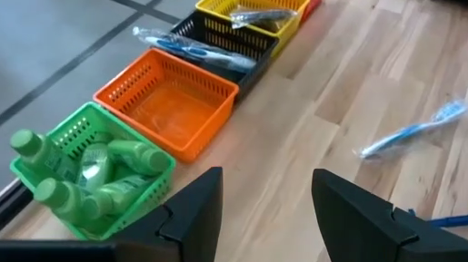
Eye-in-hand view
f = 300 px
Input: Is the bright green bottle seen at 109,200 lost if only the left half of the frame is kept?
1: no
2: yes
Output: 1
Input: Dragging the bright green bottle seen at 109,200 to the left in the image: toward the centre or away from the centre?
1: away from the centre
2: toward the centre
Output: 1
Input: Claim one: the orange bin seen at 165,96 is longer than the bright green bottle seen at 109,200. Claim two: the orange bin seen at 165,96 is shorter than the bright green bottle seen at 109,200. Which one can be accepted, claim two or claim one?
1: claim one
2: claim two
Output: 1
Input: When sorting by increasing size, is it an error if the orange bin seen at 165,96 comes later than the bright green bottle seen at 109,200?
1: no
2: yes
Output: 1
